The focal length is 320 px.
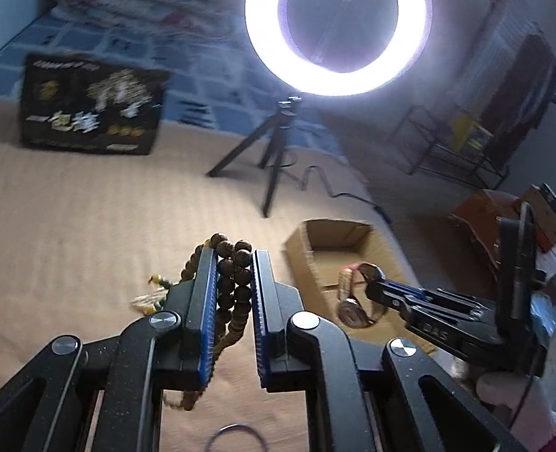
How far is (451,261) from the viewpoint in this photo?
145.7 centimetres

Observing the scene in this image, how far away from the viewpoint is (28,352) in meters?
0.235

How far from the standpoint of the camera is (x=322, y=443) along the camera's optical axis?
0.052 m

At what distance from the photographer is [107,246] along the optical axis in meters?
0.367

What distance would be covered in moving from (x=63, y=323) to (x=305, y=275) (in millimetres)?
312

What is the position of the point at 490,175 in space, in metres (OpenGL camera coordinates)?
(2.245, 0.421, -2.781)

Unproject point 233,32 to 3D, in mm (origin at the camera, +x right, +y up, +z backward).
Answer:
(-151, 716, -1028)

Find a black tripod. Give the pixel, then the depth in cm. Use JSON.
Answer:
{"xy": [278, 155], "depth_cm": 51.6}

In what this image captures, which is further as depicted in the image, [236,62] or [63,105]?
[236,62]

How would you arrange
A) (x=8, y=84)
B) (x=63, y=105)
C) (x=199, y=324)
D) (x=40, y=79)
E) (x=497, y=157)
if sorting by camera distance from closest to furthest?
(x=199, y=324) → (x=40, y=79) → (x=63, y=105) → (x=8, y=84) → (x=497, y=157)

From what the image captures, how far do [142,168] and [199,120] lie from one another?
0.247 m

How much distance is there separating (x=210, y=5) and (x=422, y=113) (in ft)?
5.303

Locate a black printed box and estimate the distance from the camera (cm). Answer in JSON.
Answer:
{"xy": [93, 108], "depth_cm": 40.0}

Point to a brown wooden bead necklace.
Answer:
[234,281]

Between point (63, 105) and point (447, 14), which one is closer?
point (63, 105)

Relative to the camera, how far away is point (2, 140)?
0.357m

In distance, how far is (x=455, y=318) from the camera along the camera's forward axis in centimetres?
21.1

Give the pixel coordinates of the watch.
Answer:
(353, 301)

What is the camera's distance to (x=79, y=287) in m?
0.313

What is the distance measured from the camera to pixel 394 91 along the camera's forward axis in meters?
2.047

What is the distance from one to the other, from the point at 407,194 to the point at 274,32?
1.550m
